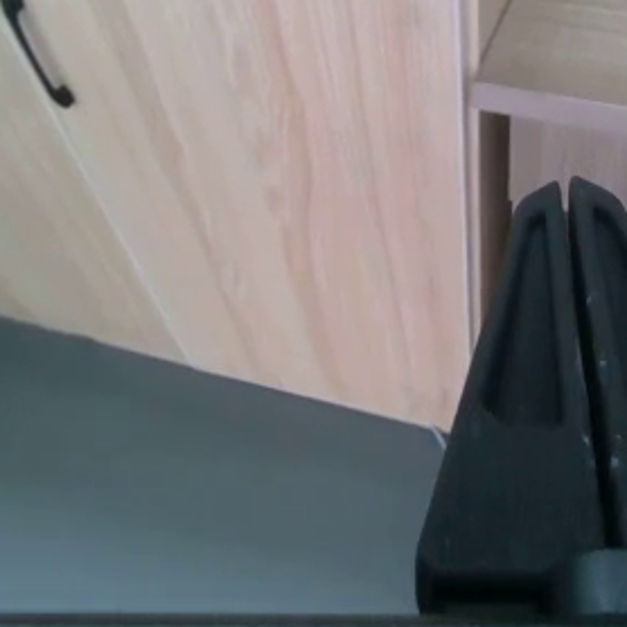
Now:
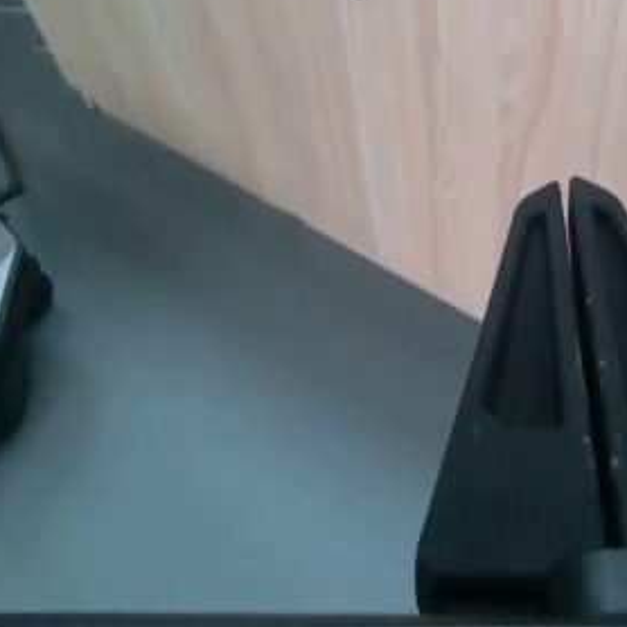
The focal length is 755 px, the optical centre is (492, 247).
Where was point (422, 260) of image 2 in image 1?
[235, 358]
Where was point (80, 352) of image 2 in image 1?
out of view
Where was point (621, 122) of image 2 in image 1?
[398, 189]
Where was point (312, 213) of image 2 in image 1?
[98, 333]
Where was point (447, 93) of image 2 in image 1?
[204, 189]
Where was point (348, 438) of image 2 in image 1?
[197, 577]
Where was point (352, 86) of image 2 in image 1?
[96, 198]
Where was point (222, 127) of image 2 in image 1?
out of view
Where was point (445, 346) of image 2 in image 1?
[286, 438]
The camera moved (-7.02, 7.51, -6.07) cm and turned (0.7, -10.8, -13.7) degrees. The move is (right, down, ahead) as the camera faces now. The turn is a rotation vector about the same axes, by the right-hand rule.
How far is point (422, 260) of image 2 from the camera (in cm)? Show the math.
In image 1: (235, 358)
Lens distortion: small
Corrected for the turn = (235, 358) rotated by (-0.7, 10.8, 13.7) degrees = (366, 317)
Parallax in y = 317 - 260 = 57 px
Pixels from centre = 317 - 247 = 70 px
Depth = (focal length * move down - pixels from centre * move ahead) / parallax = (755 * 7.51 - 70 * (-6.07)) / 57 = (5670.05 - (-424.9)) / 57 = 6094.95 / 57 = 106.9 cm
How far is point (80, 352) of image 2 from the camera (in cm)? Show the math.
In image 1: out of view, so can't triangulate
Estimated depth: about 111.2 cm
